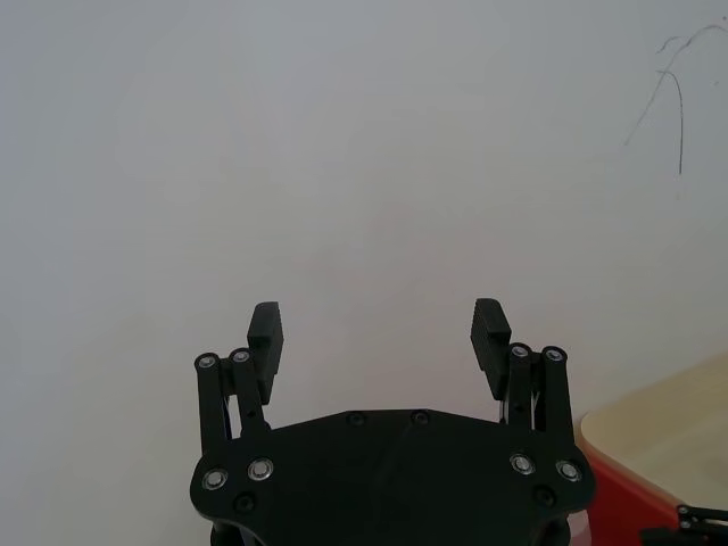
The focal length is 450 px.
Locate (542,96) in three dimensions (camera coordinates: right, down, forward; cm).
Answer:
(17.2, -17.1, 42.7)

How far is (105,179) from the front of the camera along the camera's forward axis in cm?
30.1

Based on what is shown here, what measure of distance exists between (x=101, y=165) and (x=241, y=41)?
132 millimetres

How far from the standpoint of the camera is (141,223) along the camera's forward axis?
312mm

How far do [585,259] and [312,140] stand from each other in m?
0.31

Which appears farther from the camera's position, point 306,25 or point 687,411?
point 687,411

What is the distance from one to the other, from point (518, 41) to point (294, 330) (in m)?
0.33

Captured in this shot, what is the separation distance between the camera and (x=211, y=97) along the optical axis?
320 millimetres

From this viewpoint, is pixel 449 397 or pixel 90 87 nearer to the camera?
pixel 90 87

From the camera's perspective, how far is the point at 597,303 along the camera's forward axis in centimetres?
48.3

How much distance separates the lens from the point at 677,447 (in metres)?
0.52

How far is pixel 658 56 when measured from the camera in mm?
474

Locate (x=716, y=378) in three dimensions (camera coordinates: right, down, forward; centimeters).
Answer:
(44.2, 12.9, 55.4)

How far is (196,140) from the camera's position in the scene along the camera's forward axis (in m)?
0.32

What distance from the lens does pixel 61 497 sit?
0.979 ft

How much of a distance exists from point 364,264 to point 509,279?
0.15 metres

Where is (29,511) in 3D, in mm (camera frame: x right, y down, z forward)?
(-220, 156, 292)

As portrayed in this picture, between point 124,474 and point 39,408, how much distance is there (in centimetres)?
7.3

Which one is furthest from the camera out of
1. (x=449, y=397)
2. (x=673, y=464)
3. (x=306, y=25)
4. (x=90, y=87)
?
(x=673, y=464)

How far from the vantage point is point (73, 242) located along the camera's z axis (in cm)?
29.7

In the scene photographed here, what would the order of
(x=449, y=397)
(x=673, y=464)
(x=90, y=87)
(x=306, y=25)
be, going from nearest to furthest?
(x=90, y=87), (x=306, y=25), (x=449, y=397), (x=673, y=464)

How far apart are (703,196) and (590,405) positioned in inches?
11.29

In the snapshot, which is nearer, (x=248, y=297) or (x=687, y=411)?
(x=248, y=297)
